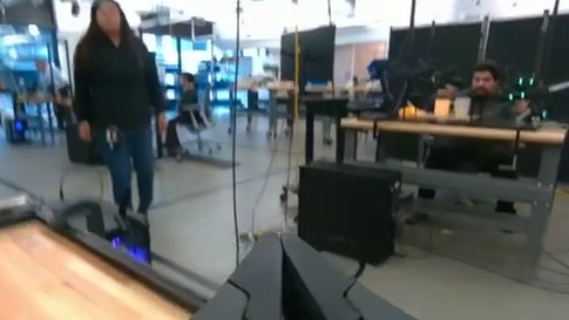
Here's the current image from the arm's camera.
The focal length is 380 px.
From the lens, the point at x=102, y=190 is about 363.5 centimetres away.
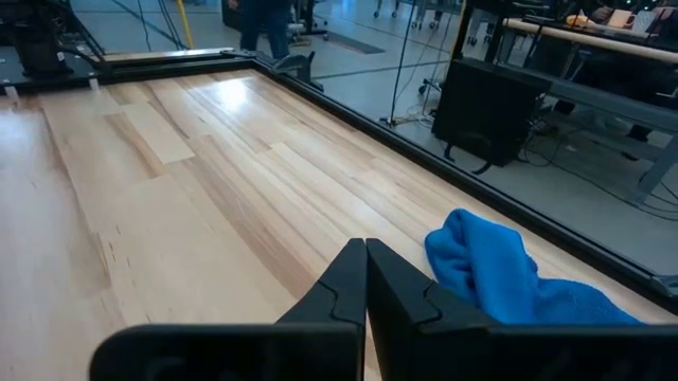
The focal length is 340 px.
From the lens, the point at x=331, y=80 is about 337.2 centimetres away.
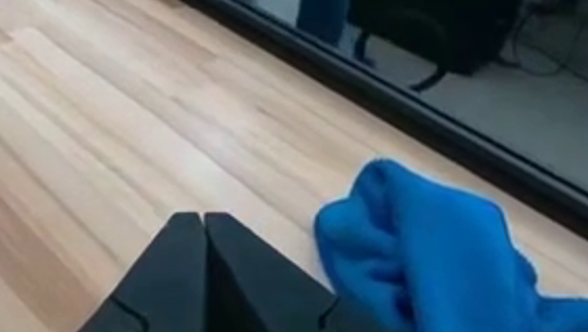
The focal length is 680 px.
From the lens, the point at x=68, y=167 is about 36.2 centimetres away.
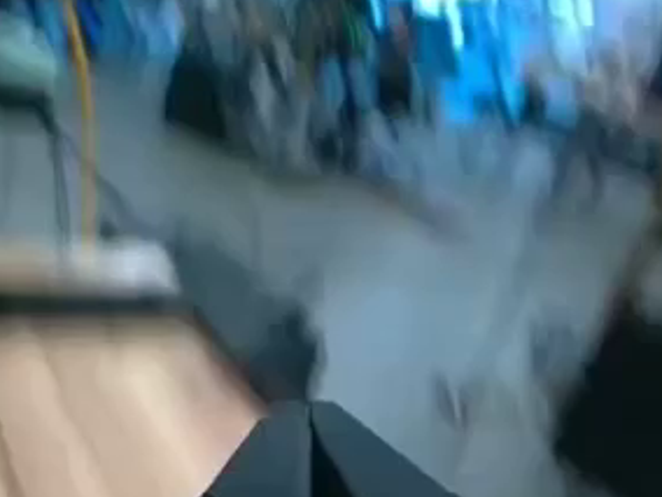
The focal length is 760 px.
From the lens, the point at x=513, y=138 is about 500.9 centimetres away.
